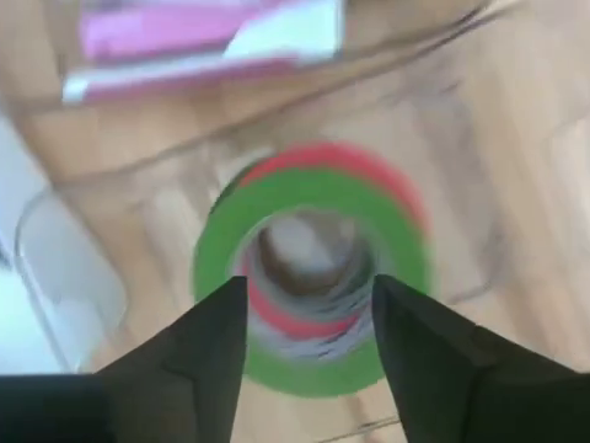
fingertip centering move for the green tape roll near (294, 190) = left: 0.2 centimeters, up: 0.4 centimeters
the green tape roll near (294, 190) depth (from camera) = 18.9 centimeters
